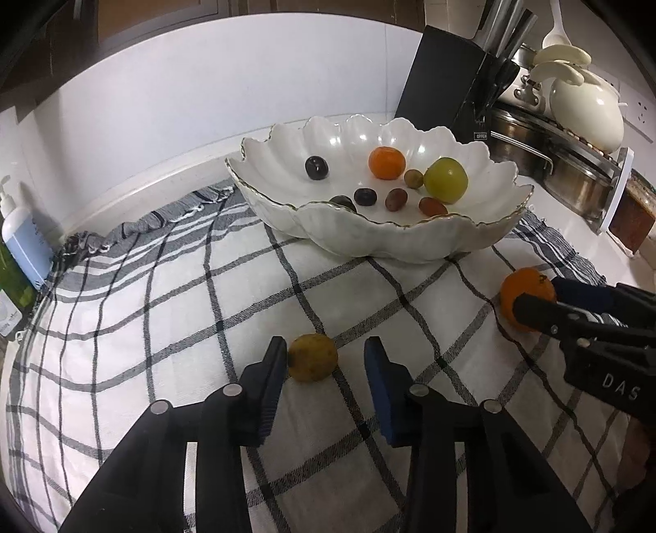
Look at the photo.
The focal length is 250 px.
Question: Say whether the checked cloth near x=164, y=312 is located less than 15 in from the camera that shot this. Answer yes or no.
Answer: Yes

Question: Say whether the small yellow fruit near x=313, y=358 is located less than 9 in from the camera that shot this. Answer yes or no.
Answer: Yes

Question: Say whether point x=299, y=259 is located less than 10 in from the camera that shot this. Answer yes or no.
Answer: Yes

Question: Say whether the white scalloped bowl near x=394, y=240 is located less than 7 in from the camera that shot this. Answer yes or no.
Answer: Yes

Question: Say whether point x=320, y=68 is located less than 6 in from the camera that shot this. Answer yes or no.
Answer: No

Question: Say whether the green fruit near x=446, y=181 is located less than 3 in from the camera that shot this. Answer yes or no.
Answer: No

